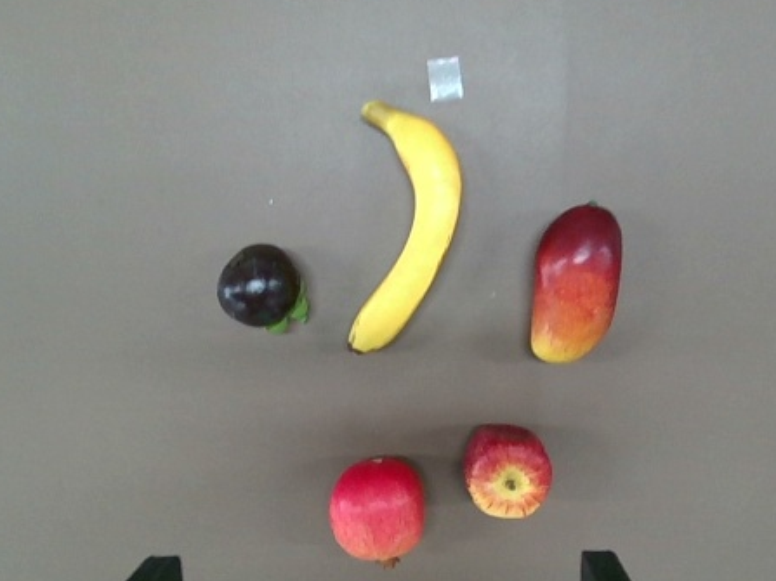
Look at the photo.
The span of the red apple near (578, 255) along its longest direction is 0.115 metres.
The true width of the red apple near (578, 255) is 0.058 metres.
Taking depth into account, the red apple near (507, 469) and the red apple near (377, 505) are 0.101 metres apart.
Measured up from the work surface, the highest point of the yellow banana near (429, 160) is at 0.034 metres.
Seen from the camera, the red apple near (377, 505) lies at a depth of 0.505 metres.
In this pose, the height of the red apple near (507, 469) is 0.065 metres.
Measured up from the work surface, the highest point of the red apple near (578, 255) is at 0.057 metres.
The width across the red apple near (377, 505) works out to 0.073 metres.
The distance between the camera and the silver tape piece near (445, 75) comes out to 0.508 metres.
